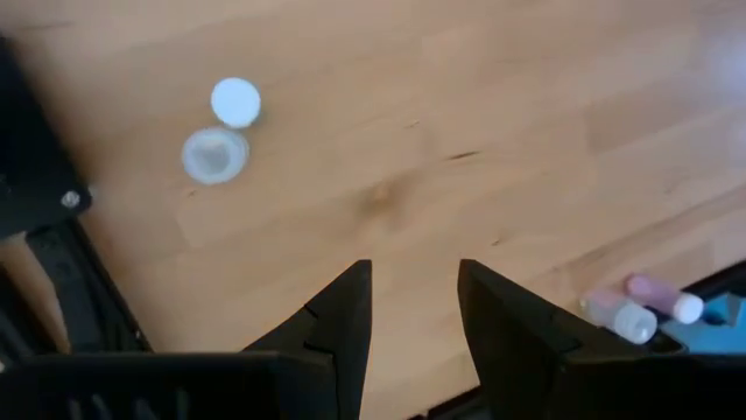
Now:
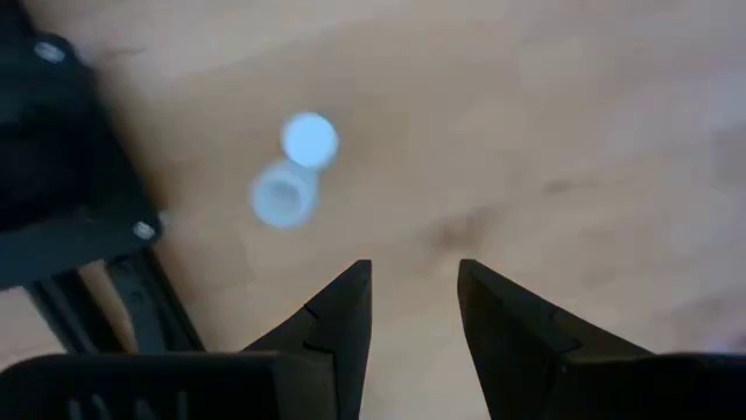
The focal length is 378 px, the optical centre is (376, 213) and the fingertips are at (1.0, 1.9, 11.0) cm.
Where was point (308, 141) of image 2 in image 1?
[235, 102]
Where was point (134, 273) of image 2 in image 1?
[61, 244]
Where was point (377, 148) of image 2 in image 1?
[301, 120]
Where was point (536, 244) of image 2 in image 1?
[450, 207]
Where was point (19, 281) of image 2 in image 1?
out of view
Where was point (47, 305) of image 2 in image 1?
out of view
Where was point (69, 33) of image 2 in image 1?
out of view
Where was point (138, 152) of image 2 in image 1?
[62, 125]
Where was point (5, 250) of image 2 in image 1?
out of view
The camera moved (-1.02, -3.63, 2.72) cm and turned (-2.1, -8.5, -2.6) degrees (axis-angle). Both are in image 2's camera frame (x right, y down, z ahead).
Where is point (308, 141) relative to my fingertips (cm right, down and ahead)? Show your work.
In image 1: (235, 102)
Lens distortion: small
Without the rotation = (235, 102) rotated by (2.1, 8.5, 2.6) degrees = (300, 87)
Disparity in y = 87 - 141 = -54 px
Pixels from centre = 87 - 213 = -126 px
Depth = (focal length * move down - pixels from centre * move ahead) / disparity = (378 * (-3.63) - (-126) * 2.72) / (-54) = (-1372.14 - (-342.72)) / (-54) = -1029.42 / (-54) = 19.1 cm
Right of the camera = (x - centre x) * depth / focal length = (308 - 376) * 19.1 / 378 = -3.4 cm
Down from the camera = (y - centre y) * depth / focal length = (141 - 213) * 19.1 / 378 = -3.6 cm
From the fingertips = (right, down, depth) - fingertips = (-3.4, -3.6, 19.1) - (1.0, 1.9, 11.0) = (-4.4, -5.5, 8.1) cm
If I closed now, would that point be between the fingertips? no
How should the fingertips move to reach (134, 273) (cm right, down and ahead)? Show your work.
In image 1: (61, 244)
Lens distortion: small
Without the rotation = (61, 244) rotated by (2.1, 8.5, 2.6) degrees = (146, 216)
Disparity in y = 216 - 273 = -57 px
Pixels from centre = 216 - 213 = 3 px
Depth = (focal length * move down - pixels from centre * move ahead) / disparity = (378 * (-3.63) - 3 * 2.72) / (-57) = (-1372.14 - 8.16) / (-57) = -1380.3 / (-57) = 24.2 cm
Right of the camera: about -15.7 cm
Down from the camera: about 3.9 cm
From the fingertips = (right, down, depth) - fingertips = (-15.7, 3.9, 24.2) - (1.0, 1.9, 11.0) = (-16.7, 2.0, 13.2) cm
If I closed now, would that point be between the fingertips? no
